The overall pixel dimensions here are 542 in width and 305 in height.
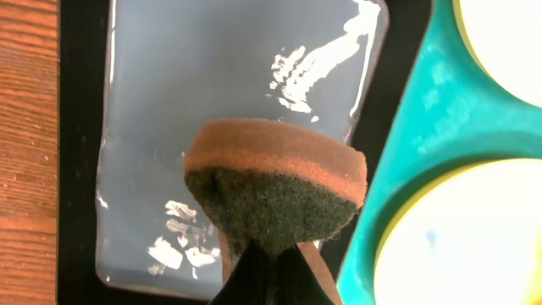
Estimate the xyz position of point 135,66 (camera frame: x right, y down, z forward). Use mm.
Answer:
(-89, -56, 177)

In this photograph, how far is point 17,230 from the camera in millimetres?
215

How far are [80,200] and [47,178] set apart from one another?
0.100ft

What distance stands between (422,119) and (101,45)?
22.1 cm

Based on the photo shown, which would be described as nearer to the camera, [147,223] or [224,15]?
[224,15]

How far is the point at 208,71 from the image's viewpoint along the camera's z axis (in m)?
0.180

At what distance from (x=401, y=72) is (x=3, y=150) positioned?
28.5 centimetres

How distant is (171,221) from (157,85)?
0.102 m

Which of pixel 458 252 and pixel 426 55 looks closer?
pixel 426 55

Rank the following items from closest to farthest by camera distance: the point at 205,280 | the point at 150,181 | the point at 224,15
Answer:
the point at 224,15 → the point at 150,181 → the point at 205,280

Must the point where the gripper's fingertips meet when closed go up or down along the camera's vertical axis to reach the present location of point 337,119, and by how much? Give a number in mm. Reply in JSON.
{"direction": "up", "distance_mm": 57}

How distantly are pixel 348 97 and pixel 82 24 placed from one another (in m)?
0.173

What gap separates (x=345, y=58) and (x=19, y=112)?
0.740 feet

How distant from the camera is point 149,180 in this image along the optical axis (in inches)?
7.93

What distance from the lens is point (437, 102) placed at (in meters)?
0.194

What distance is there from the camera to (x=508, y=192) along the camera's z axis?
21.6 cm

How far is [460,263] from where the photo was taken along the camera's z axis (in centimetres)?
23.4

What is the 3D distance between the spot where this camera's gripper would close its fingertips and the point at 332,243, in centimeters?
14.0

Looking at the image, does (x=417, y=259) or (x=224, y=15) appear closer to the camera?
(x=224, y=15)

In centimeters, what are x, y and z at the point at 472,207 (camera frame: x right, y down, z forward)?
(16.0, 4.4, 21.8)

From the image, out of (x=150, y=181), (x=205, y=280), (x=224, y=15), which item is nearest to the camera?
(x=224, y=15)

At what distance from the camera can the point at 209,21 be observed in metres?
0.171

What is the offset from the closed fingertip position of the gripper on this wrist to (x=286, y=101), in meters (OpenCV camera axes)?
(0.011, -0.069, 0.093)

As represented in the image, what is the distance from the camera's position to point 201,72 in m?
0.180

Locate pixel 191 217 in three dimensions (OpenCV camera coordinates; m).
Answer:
(-0.062, 0.049, 0.211)

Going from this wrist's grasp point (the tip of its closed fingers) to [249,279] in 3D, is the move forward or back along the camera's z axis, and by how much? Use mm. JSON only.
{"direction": "back", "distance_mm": 31}

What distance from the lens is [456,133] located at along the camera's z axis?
7.94 inches
